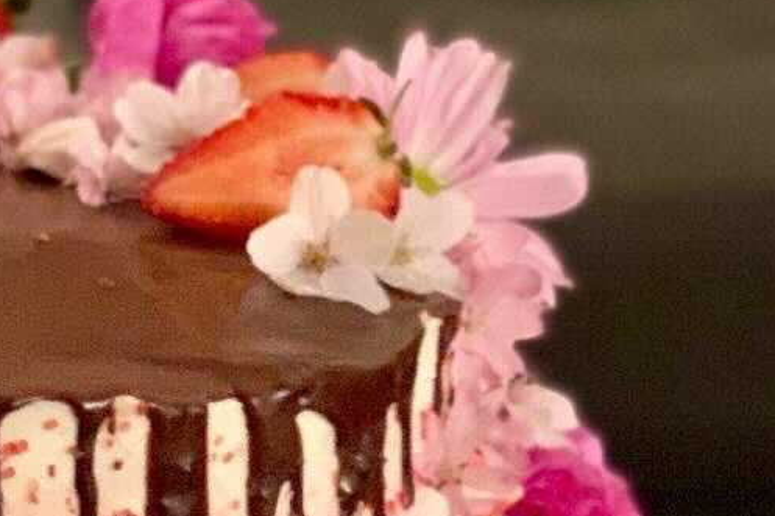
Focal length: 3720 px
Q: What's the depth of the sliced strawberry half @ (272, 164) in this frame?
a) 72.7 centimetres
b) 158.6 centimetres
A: a
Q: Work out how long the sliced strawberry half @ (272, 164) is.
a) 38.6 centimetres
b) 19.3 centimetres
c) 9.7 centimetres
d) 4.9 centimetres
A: d
